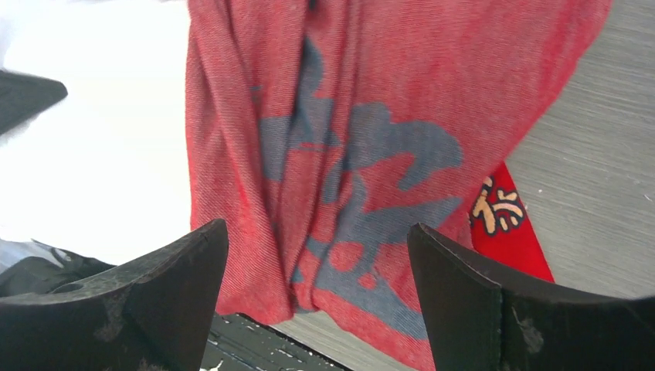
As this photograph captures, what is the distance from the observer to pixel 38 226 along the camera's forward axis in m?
0.564

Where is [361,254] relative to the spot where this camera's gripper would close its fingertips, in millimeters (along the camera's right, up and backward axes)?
(27, -24, -66)

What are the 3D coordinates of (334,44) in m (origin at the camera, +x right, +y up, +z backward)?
(0.007, 0.091, -0.210)

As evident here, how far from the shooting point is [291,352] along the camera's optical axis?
1.471 feet

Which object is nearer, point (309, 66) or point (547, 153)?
point (309, 66)

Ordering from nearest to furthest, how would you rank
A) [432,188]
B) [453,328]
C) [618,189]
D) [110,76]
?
1. [453,328]
2. [432,188]
3. [618,189]
4. [110,76]

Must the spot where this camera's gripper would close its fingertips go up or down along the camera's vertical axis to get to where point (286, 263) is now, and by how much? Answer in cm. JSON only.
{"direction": "down", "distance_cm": 3.2}

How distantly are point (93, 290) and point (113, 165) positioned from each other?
52.5cm

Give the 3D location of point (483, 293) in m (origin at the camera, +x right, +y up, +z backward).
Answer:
(0.039, -0.025, -0.080)

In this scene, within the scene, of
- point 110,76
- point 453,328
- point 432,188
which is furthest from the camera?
point 110,76

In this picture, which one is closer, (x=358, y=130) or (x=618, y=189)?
(x=358, y=130)

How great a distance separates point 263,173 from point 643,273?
15.79 inches

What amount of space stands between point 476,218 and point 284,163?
25.7cm

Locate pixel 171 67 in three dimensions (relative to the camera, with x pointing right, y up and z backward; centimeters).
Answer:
(-22.1, 17.7, -48.1)

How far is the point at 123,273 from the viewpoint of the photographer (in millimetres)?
87

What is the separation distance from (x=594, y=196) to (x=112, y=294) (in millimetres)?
434

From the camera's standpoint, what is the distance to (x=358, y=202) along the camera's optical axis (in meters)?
0.210

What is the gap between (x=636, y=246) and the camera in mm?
341

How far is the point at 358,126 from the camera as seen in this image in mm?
212

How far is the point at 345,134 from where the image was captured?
21.0 cm

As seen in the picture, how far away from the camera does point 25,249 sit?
1.879 ft

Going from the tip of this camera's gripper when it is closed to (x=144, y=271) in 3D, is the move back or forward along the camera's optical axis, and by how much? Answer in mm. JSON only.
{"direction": "back", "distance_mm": 62}

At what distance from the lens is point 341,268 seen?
22.0cm

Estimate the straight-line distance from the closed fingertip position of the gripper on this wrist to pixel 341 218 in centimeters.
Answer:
6.8

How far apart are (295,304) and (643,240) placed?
36.2cm

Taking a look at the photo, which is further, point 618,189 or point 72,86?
point 72,86

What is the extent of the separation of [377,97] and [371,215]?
0.246 feet
